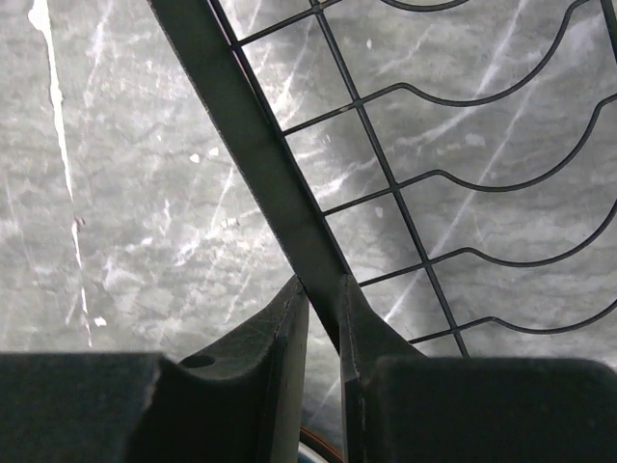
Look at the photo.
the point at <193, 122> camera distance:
20.2 cm
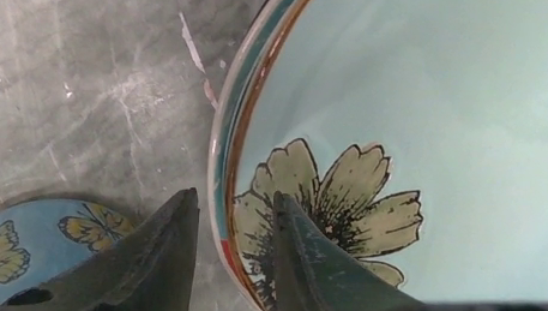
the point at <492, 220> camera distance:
22.6 cm
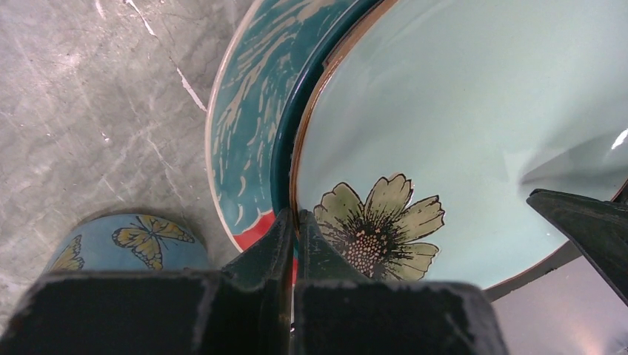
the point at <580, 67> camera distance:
15.3 cm
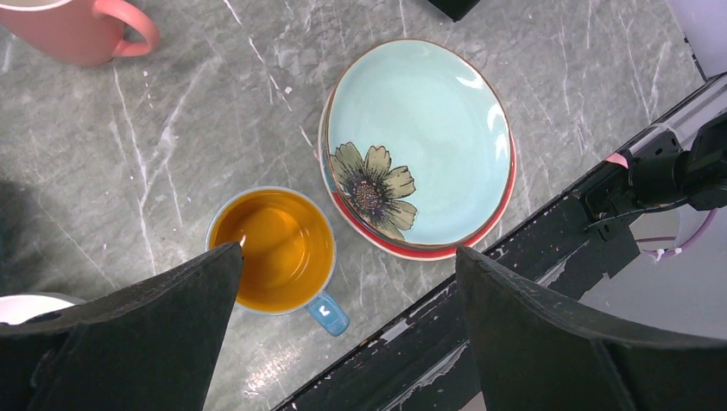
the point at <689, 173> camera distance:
40.2 cm
